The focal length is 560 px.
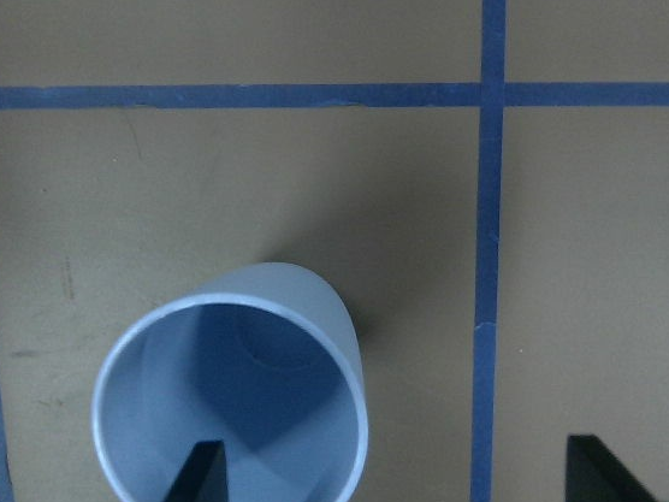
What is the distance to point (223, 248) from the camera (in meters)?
0.251

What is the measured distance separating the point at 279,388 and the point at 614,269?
155 mm

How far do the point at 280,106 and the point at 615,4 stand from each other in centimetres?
14.3

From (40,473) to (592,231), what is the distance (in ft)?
0.932

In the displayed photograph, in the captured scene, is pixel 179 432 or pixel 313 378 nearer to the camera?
pixel 179 432

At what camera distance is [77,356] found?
10.45 inches

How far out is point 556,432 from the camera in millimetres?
256

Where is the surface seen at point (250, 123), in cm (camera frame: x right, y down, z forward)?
(-3.6, -5.5, 24.0)

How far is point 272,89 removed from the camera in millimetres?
237

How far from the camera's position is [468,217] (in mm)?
241

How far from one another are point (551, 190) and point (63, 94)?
214 millimetres

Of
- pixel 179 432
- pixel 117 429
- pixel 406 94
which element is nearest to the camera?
pixel 117 429

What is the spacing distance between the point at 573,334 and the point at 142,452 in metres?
0.183

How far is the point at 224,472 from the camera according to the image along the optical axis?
145 millimetres

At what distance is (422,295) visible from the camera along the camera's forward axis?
0.816 feet

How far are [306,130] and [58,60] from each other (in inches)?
4.32

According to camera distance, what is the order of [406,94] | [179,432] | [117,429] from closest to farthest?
[117,429]
[179,432]
[406,94]

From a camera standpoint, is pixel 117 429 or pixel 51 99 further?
pixel 51 99

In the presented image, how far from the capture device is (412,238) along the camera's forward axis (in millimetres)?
244

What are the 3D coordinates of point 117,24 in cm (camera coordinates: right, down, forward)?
(-9.1, -9.5, 23.7)

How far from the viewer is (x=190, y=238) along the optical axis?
0.251 metres

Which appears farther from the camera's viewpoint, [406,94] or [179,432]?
[406,94]

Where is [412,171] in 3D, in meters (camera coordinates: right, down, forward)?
(0.033, -0.034, 0.239)
